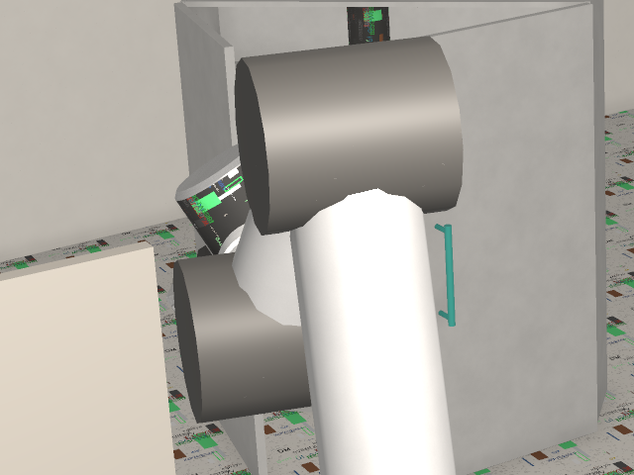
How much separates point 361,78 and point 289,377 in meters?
0.18

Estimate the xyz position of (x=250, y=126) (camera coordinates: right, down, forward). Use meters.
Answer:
(-0.035, -0.058, 0.982)

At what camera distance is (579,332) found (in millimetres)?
2930

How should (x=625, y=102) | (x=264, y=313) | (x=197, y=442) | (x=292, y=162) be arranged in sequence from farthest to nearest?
(x=625, y=102)
(x=197, y=442)
(x=264, y=313)
(x=292, y=162)

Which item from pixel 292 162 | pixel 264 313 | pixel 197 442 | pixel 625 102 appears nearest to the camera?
pixel 292 162

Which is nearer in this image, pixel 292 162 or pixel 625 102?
pixel 292 162

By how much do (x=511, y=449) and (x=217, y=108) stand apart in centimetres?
71.0

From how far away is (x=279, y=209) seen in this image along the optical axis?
3.140 ft

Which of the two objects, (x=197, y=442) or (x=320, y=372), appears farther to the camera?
(x=197, y=442)

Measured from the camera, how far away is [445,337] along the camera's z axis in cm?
280.2

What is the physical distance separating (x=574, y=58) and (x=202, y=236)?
1541mm

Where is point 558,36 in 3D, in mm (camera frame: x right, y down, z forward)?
(354, -296, 2751)

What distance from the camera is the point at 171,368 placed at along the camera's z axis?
335.2 centimetres

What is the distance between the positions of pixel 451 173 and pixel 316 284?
90 millimetres

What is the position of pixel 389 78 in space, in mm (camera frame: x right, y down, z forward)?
(37, -81, 960)

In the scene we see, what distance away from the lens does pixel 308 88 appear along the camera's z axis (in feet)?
3.12

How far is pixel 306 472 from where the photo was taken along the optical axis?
2943 mm

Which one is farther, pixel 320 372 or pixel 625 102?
pixel 625 102

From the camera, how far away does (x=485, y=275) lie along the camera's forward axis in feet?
9.21

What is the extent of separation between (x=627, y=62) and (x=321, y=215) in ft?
12.33

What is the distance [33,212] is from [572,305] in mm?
1430

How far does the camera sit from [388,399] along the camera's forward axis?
96.7 centimetres

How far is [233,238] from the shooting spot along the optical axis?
3.931 feet
